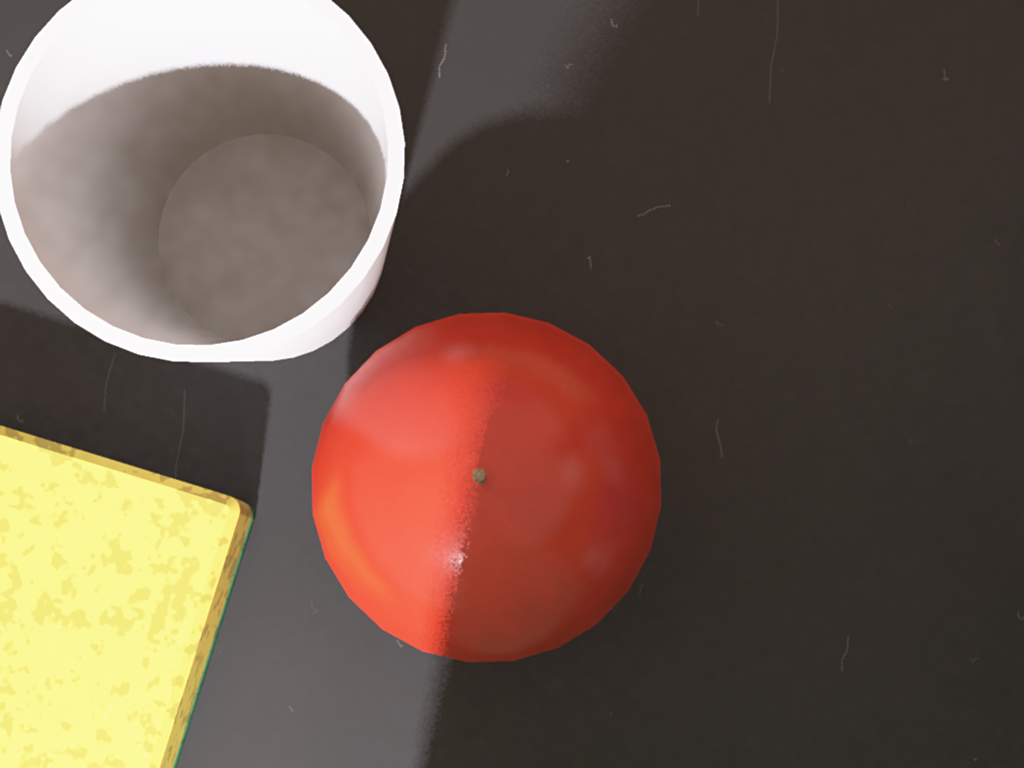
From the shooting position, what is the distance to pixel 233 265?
2.097ft

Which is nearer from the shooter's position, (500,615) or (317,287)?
(500,615)

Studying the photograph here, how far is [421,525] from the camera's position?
0.571 m

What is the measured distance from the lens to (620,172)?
643 mm

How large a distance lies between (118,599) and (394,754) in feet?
0.239

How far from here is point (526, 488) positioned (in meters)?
0.570

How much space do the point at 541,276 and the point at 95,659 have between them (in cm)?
13.1

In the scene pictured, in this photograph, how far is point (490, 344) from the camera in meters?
0.582

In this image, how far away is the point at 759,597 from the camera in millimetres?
633

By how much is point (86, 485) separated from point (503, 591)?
0.098 metres

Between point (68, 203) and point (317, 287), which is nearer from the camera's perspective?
point (68, 203)

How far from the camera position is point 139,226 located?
624 millimetres

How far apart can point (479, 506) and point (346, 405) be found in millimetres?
40

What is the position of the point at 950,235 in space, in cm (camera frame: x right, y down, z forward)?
(9.8, -3.3, 63.9)

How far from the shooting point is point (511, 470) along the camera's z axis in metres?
0.569

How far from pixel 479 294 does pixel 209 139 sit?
2.73 inches

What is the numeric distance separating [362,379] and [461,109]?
8.4cm

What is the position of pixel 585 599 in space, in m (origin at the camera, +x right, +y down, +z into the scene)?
(0.015, 0.044, 0.582)

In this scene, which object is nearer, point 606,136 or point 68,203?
point 68,203

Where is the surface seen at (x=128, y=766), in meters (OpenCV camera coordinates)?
(-0.081, 0.081, 0.602)

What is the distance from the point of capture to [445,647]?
1.929ft
